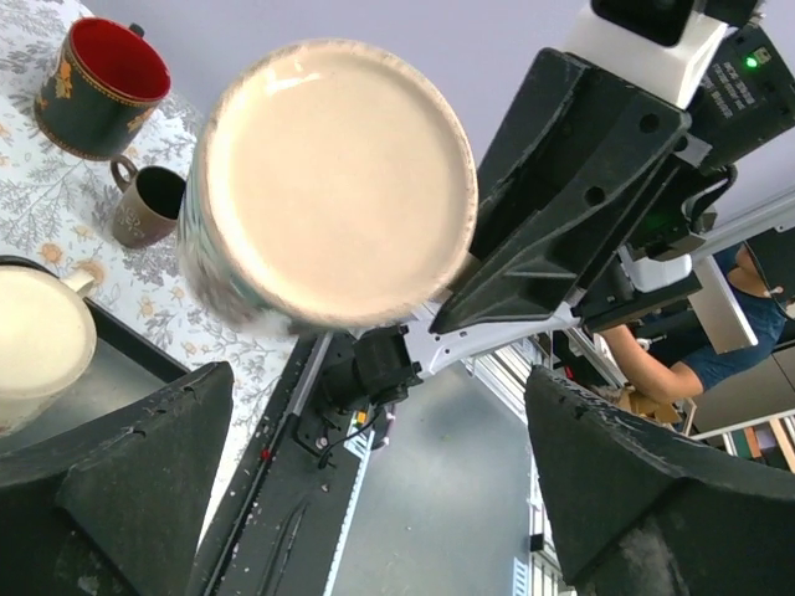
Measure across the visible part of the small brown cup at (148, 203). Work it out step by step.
Actual size ≈ 8.3 cm
Edges: (148, 167), (148, 245)
Apparent size = 245 - 167 = 78 px
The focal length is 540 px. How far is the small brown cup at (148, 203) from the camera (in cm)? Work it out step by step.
Depth = focal length × actual size / apparent size = 540 × 8.3 / 78 = 57.5 cm
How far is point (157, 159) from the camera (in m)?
0.679
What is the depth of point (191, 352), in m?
0.596
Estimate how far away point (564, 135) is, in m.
0.233
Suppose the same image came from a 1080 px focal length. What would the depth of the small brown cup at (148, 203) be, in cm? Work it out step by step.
Depth = focal length × actual size / apparent size = 1080 × 8.3 / 78 = 114.9 cm
